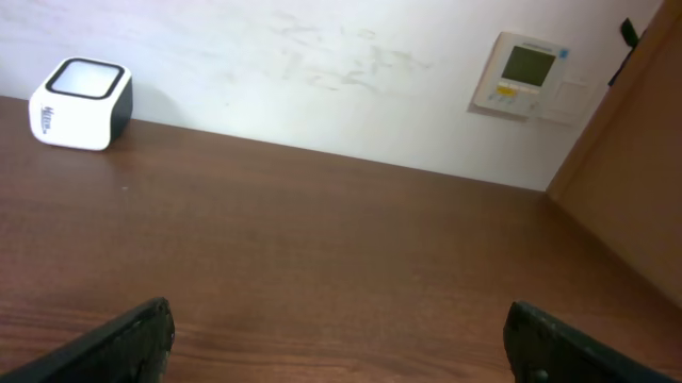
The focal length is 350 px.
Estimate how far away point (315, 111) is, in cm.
60.5
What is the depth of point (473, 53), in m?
0.58
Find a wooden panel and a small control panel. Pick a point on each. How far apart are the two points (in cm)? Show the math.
Wooden panel: pixel (639, 169), depth ≈ 55.7 cm
Small control panel: pixel (524, 72), depth ≈ 60.4 cm
Gap across the image ≈ 23.8 cm
Depth gap = 60.4 − 55.7 = 4.7 cm
Straight-line distance = √(gap across the image² + depth gap²) = √(23.8² + 4.7²) = 24.3 cm
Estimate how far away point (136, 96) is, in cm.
56.4
